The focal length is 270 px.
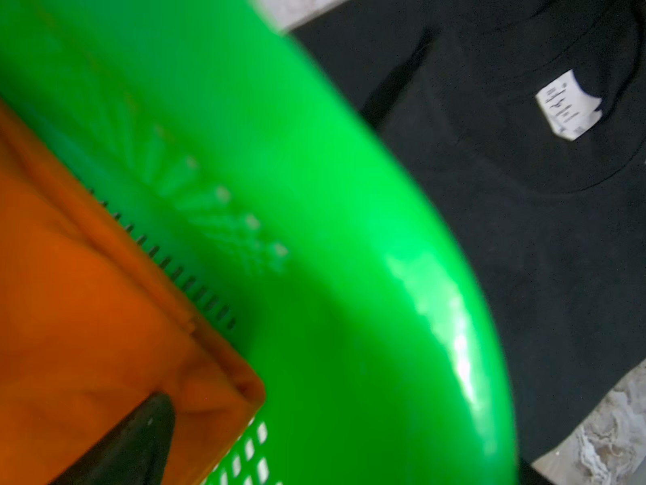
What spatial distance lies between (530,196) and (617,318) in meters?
0.097

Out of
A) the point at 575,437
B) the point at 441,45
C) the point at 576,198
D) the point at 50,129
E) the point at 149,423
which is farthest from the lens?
the point at 575,437

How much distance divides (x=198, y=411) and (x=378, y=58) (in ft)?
0.555

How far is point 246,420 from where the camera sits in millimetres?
115

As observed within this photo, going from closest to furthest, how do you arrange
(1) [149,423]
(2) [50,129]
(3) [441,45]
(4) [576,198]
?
(1) [149,423]
(2) [50,129]
(3) [441,45]
(4) [576,198]

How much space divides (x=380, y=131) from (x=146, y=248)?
0.376ft

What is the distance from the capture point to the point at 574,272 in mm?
166

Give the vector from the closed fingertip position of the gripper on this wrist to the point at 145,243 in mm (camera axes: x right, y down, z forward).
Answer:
(-67, -53, 15)

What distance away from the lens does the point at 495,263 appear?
14.7cm

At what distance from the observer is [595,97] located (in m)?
0.166

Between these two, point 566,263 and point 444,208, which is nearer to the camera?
point 444,208

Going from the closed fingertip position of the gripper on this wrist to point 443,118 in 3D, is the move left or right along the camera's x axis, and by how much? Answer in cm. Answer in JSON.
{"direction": "right", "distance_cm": 6.5}

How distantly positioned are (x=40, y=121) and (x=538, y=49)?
0.763 ft

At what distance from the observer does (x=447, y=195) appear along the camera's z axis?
14.0 centimetres

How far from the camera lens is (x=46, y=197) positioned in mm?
105

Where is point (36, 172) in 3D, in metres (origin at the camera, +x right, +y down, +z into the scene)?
(-0.118, -0.027, 0.102)

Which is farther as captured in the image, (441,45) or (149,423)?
(441,45)

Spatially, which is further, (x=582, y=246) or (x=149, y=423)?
(x=582, y=246)

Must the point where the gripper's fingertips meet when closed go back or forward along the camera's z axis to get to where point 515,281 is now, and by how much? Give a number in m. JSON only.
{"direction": "forward", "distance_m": 0.058}

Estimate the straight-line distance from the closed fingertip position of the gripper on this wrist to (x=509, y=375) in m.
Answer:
0.128

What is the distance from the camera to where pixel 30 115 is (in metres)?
0.100

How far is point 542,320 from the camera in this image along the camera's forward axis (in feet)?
0.527

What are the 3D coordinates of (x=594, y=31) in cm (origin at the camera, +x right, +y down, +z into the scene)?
(14.8, -10.9, 16.6)

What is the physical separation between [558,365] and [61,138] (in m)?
0.271

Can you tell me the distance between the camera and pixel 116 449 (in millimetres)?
61

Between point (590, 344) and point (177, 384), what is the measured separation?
0.750 ft

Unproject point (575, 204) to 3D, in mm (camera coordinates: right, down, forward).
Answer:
(137, -19, 161)
